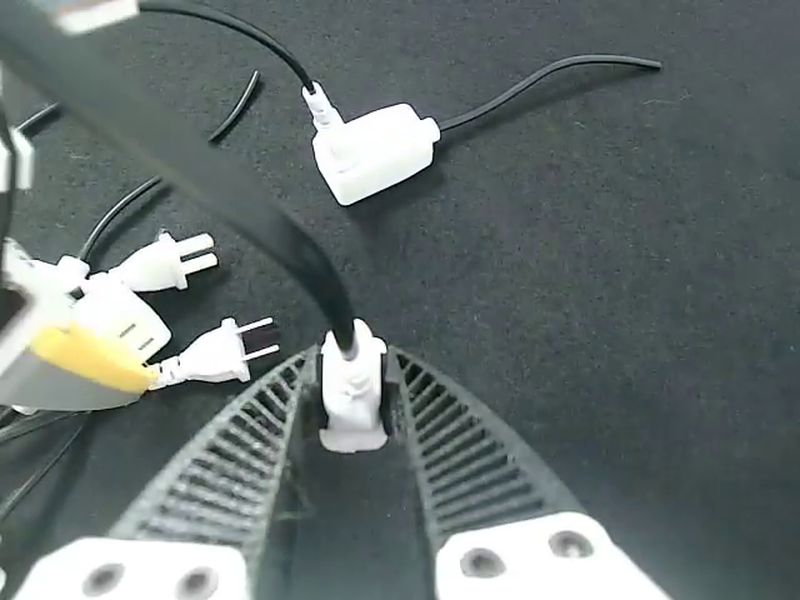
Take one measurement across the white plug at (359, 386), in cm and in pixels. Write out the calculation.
Real size ≈ 1.3 cm
Opposite edges: (323, 386), (380, 386)
Apparent size = 380 - 323 = 57 px
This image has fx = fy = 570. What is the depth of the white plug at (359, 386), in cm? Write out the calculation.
Depth = focal length · real size / apparent size = 570 · 1.3 / 57 = 13.0 cm
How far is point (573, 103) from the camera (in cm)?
27.1
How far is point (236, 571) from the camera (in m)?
0.072
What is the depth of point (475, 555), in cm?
7.7
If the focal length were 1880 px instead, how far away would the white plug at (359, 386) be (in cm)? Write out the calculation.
Depth = focal length · real size / apparent size = 1880 · 1.3 / 57 = 42.9 cm
